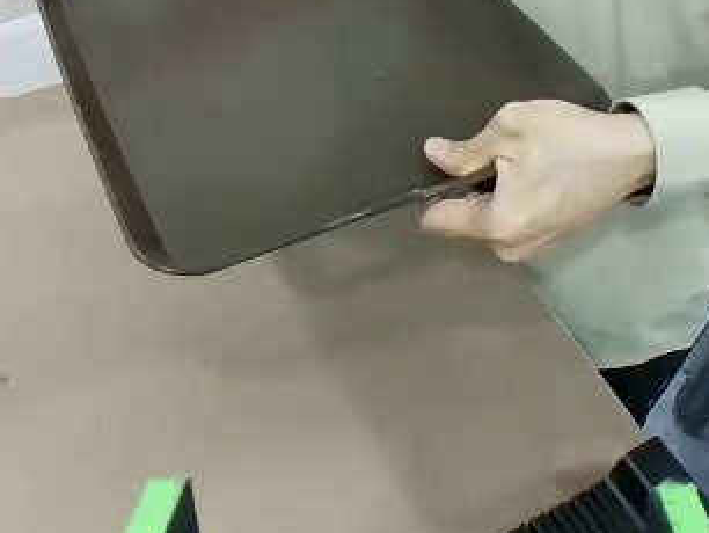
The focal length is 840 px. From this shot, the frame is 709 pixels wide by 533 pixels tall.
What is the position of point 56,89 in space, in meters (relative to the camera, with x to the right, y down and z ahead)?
(-0.325, -0.191, 0.847)

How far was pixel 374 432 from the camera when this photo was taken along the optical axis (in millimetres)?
566

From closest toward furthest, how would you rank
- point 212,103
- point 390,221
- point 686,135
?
point 686,135 → point 212,103 → point 390,221

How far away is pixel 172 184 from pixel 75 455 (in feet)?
0.726

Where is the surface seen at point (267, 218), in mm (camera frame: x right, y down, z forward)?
(-48, -26, 458)

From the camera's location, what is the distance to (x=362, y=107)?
1.728ft

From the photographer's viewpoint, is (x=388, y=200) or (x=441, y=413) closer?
(x=388, y=200)

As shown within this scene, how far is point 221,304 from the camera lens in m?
0.645

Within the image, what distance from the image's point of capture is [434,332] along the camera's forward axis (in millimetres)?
622

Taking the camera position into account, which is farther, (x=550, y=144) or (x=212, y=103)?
(x=212, y=103)

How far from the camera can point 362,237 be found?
2.265ft

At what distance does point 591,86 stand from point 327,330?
26.4cm

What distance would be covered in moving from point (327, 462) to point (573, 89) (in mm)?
301

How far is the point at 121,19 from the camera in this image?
0.582 meters

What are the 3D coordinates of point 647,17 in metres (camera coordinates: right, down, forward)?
(0.196, -0.169, 0.516)

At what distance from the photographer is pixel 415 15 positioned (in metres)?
0.600

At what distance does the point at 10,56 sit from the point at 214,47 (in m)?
0.345

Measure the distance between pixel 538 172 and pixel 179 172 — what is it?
20.8 cm

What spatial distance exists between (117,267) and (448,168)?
33.0cm

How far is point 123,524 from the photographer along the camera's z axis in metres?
0.523

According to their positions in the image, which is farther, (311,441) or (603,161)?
(311,441)

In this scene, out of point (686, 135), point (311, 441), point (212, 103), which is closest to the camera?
point (686, 135)

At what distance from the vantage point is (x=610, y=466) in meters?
0.538
